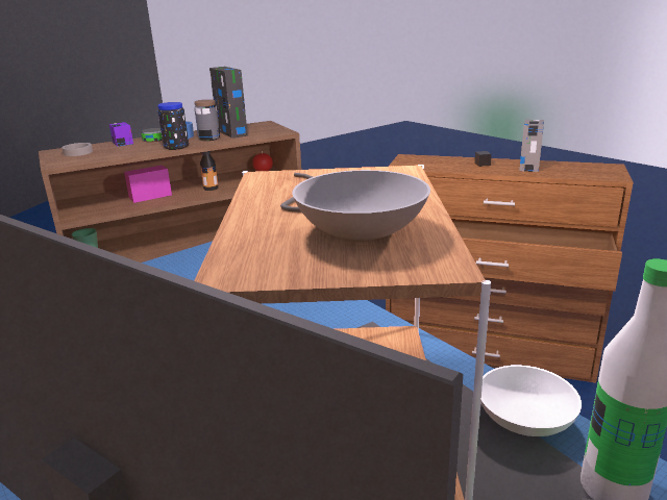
What is the depth value of the bottle located at <631, 400>?

61 centimeters

How far from the camera would you say the surface at <582, 367> is?

217 centimeters

How far into the scene is the bowl located at <361, 198>, counting from the camera?

71 centimeters

Is the gap between the camera and the surface at <623, 442> smaller than 100 centimeters?

yes

What's the distance from my viewpoint to the surface at <286, 364>?

24 centimeters

If I'm looking through this camera, how far away is the surface at <635, 429>?

62 centimeters

